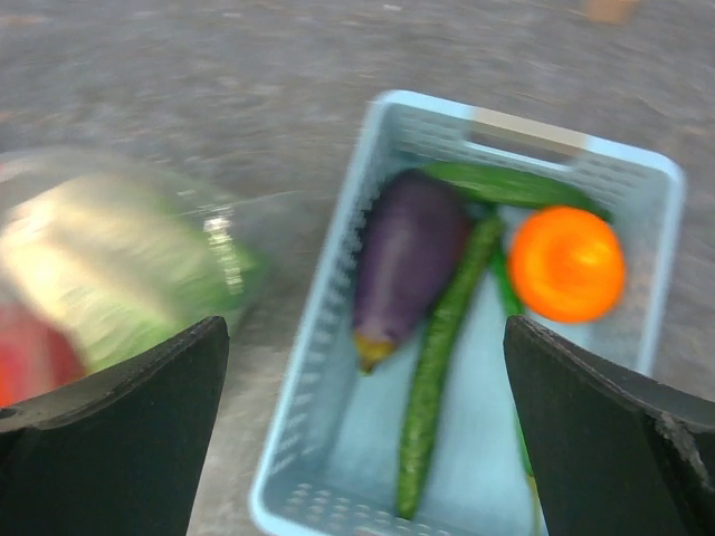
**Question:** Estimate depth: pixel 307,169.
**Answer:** 41.4 cm

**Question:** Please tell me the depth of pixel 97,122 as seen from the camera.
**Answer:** 43.7 cm

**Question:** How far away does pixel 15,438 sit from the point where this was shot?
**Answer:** 6.1 cm

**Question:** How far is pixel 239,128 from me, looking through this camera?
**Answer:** 42.6 cm

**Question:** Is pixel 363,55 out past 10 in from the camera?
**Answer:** Yes

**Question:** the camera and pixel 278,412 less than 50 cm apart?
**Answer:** Yes

